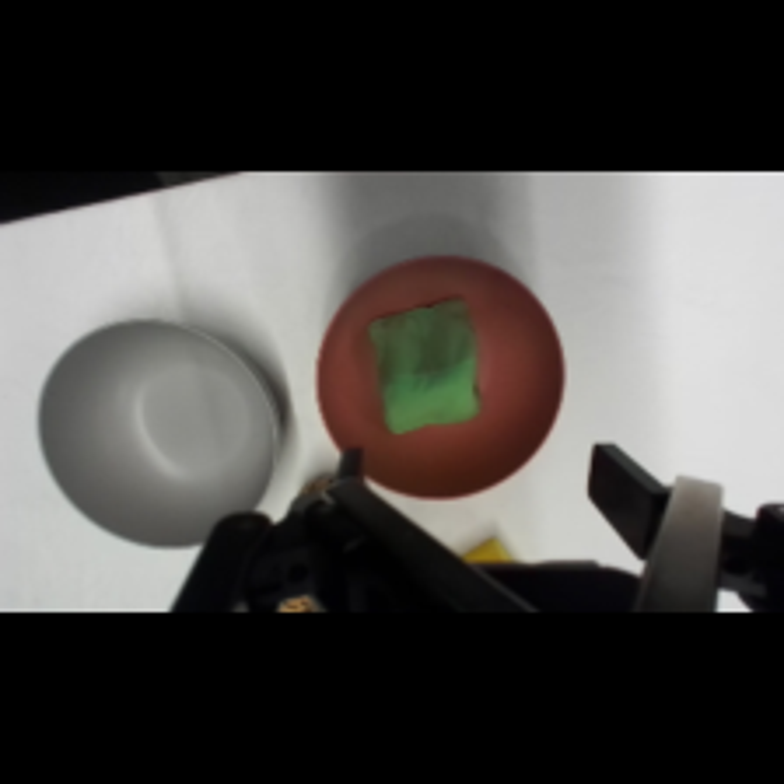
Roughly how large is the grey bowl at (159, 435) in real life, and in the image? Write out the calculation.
Actual size ~ 16.6 cm
Opposite edges: (110, 530), (207, 336)
Size in pixels = sqrt((207 - 110)**2 + (530 - 336)**2) = 217 px
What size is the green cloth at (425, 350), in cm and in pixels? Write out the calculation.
Actual size ~ 8.7 cm
Opposite edges: (418, 311), (438, 421)
Size in pixels = sqrt((438 - 418)**2 + (421 - 311)**2) = 112 px
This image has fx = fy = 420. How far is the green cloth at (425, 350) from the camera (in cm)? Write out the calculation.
Depth = focal length * actual size / size in pixels = 420 * 8.7 / 112 = 32.6 cm
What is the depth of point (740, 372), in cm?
35.1
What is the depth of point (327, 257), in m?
0.333
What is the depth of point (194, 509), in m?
0.352
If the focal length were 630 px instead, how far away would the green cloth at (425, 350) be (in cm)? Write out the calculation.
Depth = focal length * actual size / size in pixels = 630 * 8.7 / 112 = 48.9 cm
